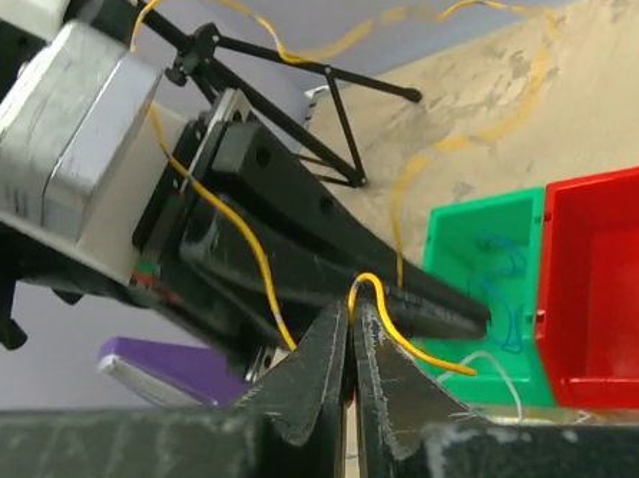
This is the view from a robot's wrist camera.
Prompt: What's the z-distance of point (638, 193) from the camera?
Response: 43.6 centimetres

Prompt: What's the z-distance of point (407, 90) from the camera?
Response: 77.5 centimetres

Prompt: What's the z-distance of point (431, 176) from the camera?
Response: 70.0 centimetres

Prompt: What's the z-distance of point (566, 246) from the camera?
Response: 46.0 centimetres

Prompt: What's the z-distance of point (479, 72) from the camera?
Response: 72.7 centimetres

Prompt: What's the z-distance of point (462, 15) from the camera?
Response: 77.4 centimetres

